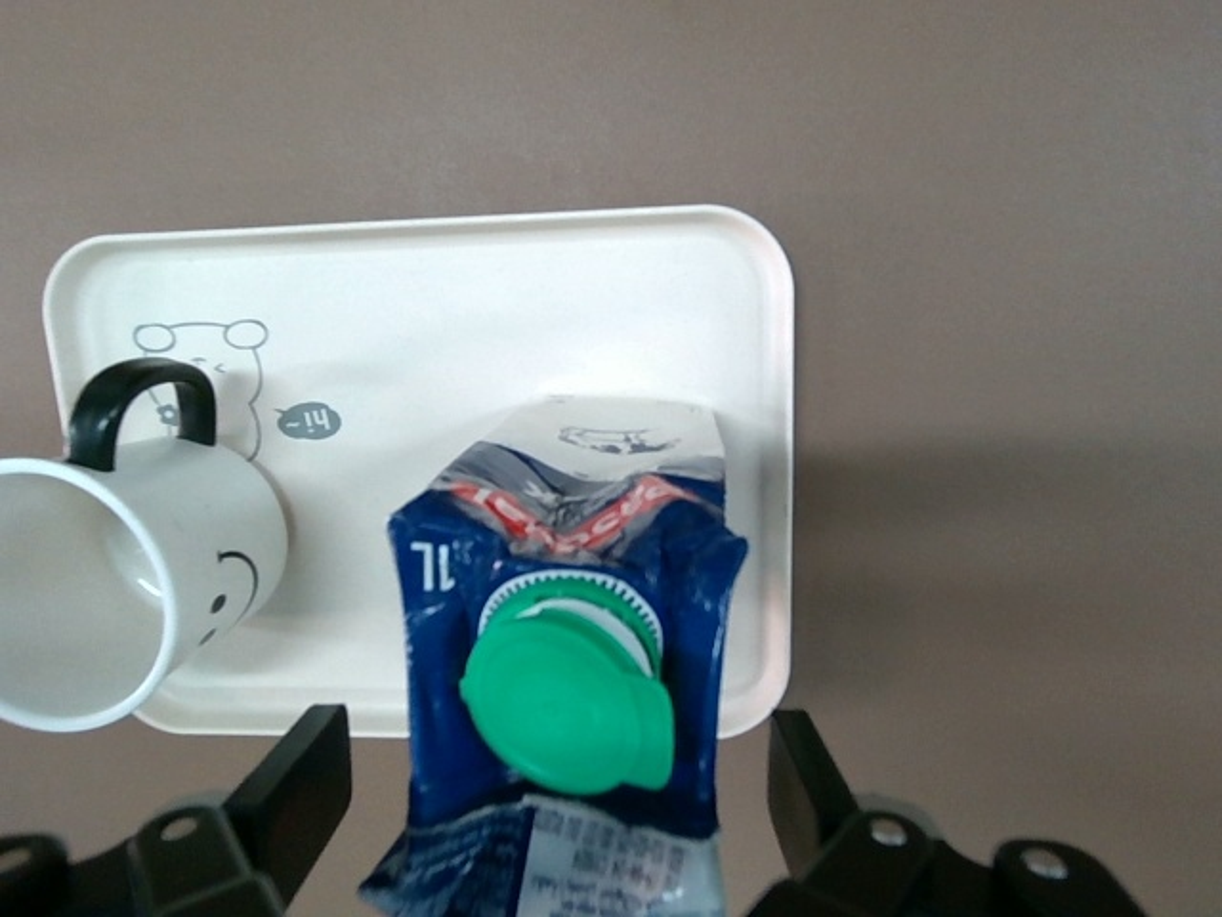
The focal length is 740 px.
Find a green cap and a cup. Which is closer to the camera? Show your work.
Green cap: pixel (558, 696), depth ~ 11.3 cm
Cup: pixel (125, 514), depth ~ 23.8 cm
Compare the depths: 11.3 < 23.8
Answer: green cap
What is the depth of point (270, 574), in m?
0.31
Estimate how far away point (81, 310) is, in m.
0.32
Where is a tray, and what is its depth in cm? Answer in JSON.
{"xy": [363, 348], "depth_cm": 31.0}
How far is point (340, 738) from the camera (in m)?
0.15
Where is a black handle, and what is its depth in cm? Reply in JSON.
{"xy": [111, 390], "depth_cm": 25.5}
